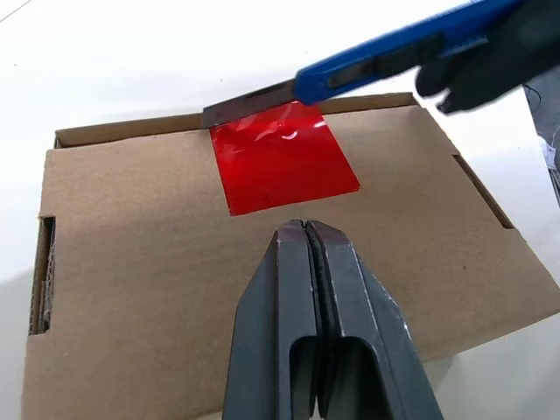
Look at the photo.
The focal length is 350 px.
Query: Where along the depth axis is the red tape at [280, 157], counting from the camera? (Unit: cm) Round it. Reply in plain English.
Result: The distance from the camera to the red tape at [280, 157] comes out to 15 centimetres.
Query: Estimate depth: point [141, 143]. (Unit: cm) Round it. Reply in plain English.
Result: Point [141, 143] appears at a camera distance of 14 centimetres.
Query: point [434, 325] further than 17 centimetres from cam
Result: no
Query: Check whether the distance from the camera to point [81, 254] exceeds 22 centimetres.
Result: no
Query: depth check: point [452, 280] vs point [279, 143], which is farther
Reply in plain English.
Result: Of the two, point [452, 280] and point [279, 143], the farther is point [279, 143].
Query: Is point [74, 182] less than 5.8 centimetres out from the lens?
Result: no
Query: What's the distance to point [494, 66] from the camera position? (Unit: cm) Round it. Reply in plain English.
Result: The distance from the camera to point [494, 66] is 13 centimetres.
